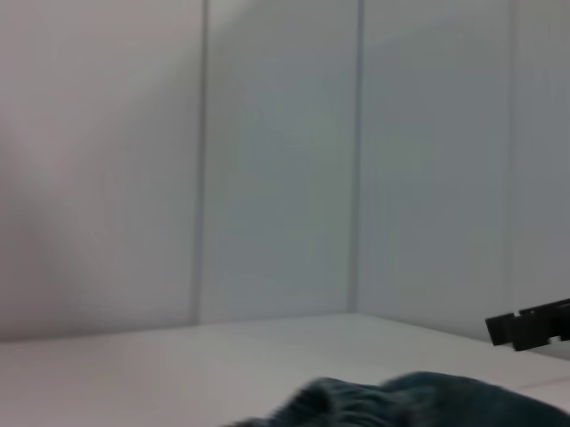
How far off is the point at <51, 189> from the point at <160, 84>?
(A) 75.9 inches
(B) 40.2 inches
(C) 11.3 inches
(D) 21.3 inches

(C) 11.3 inches

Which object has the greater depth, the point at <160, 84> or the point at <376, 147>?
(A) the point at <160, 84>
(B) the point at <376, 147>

(B) the point at <376, 147>

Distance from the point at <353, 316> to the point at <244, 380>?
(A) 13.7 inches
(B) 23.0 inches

(B) 23.0 inches

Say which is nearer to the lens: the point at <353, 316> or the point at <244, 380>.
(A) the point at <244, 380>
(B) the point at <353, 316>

(A) the point at <244, 380>

